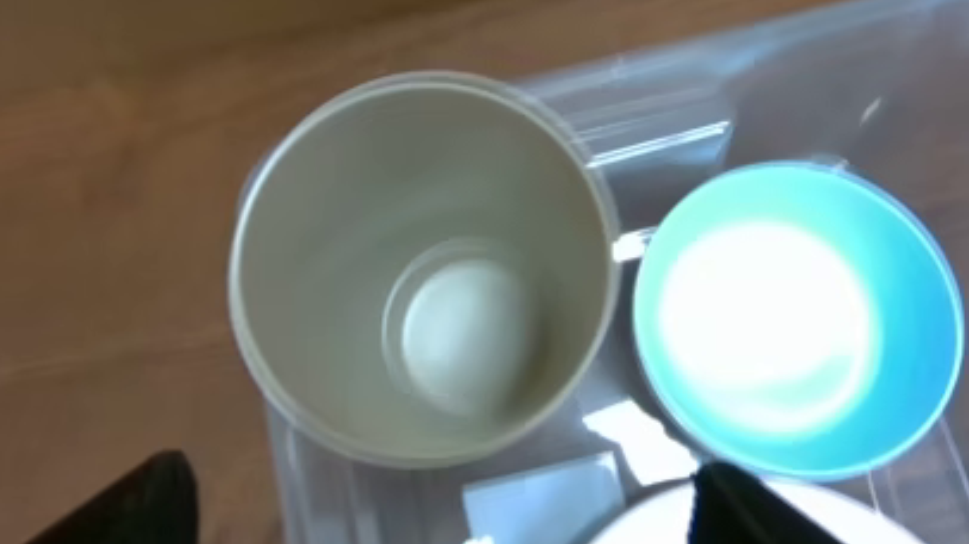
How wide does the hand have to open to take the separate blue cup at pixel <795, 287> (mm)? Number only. 120
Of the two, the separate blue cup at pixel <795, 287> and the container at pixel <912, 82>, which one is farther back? separate blue cup
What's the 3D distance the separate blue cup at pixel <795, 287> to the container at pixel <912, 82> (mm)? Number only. 98
